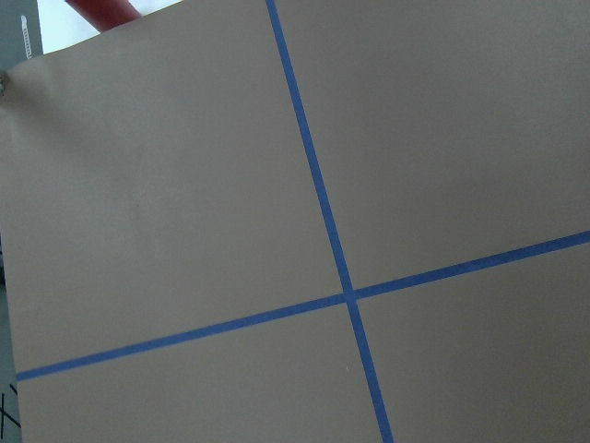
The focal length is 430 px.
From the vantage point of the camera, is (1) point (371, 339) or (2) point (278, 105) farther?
(2) point (278, 105)

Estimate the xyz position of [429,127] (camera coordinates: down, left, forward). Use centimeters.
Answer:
(-9.8, -13.6, 43.6)

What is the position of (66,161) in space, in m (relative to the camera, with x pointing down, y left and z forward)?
(-0.075, 0.277, 0.520)

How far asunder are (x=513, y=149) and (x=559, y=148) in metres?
0.041

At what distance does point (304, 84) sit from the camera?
471mm

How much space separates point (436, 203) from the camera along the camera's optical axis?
1.385ft

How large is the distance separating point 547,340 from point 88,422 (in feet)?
1.536

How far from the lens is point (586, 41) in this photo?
0.418 meters

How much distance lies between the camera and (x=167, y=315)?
46.2 cm

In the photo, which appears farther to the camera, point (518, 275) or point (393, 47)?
point (393, 47)

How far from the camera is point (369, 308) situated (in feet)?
1.377

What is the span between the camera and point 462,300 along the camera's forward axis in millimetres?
403

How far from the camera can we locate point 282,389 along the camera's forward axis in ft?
1.393

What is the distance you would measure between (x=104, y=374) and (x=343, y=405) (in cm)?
26.0

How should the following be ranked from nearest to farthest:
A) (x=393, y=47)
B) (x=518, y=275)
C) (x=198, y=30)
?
(x=518, y=275), (x=393, y=47), (x=198, y=30)

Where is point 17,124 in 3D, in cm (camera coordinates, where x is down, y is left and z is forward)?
(-12.7, 35.5, 54.5)

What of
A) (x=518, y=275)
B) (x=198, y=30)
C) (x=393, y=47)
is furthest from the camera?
(x=198, y=30)

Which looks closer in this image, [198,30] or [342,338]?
[342,338]

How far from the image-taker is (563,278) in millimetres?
388

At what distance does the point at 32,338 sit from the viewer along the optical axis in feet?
1.611

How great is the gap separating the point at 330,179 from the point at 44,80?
39.5 cm

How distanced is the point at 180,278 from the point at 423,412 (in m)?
0.278

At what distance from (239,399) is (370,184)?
0.836ft
